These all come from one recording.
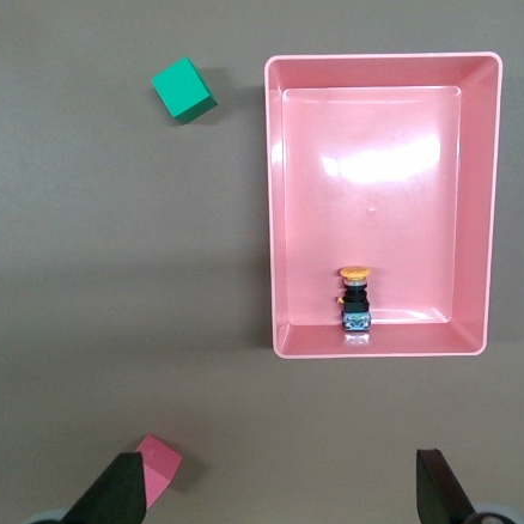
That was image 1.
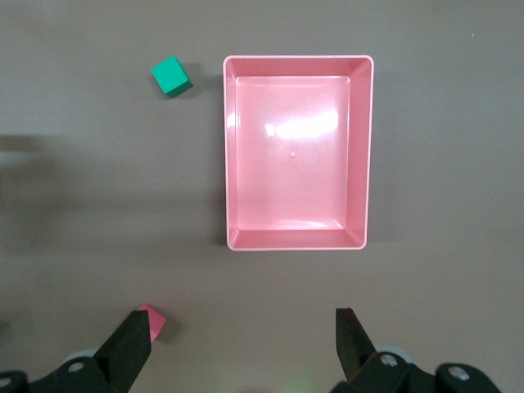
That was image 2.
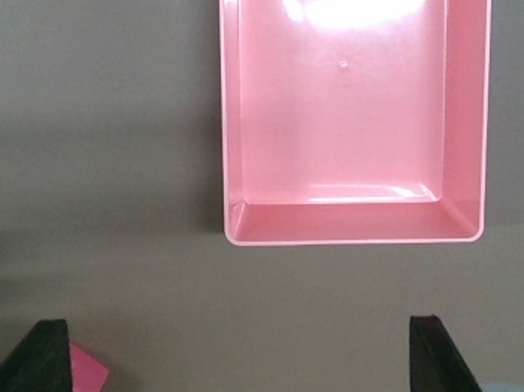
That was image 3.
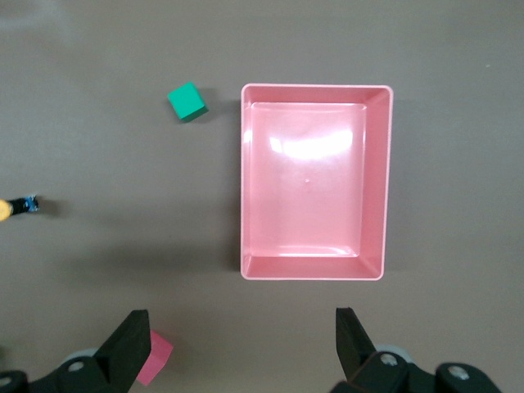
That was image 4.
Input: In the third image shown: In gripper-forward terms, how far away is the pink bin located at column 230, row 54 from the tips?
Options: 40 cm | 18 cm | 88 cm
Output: 40 cm
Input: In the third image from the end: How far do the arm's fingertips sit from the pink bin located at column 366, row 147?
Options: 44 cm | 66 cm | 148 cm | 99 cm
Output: 44 cm
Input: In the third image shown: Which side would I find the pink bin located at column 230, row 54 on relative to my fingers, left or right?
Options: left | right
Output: left
